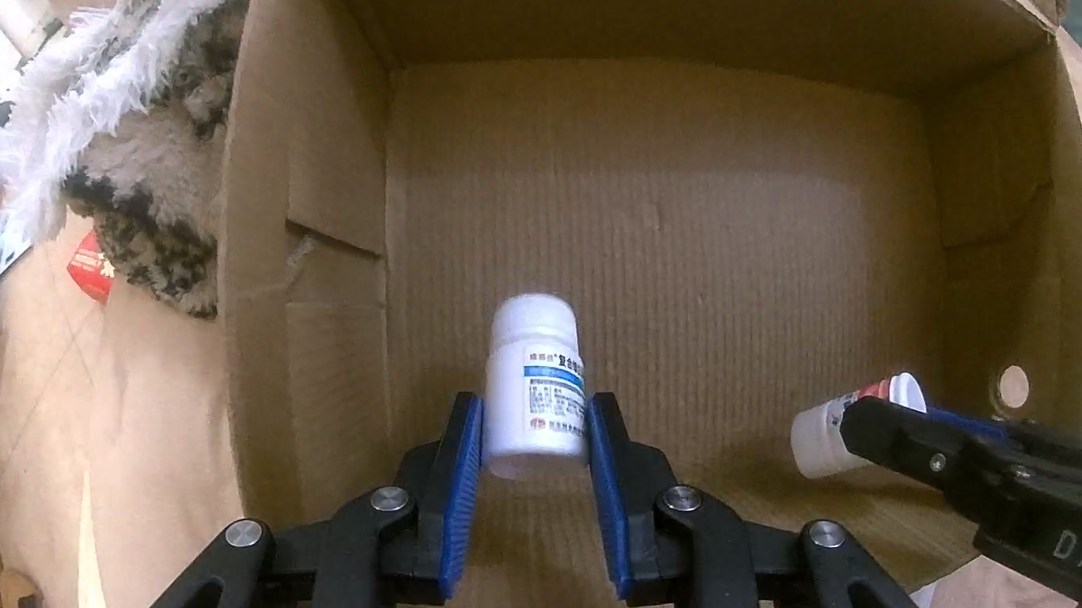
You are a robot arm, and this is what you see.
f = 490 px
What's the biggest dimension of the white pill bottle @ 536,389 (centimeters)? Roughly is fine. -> Around 5 centimeters, longest side.
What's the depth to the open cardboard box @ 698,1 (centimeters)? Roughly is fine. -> Maybe 14 centimeters.
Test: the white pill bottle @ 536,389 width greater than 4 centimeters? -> no
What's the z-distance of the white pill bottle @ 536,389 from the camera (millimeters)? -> About 110 millimeters from the camera.
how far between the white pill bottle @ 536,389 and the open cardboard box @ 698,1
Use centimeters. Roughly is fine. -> I get 13 centimeters.
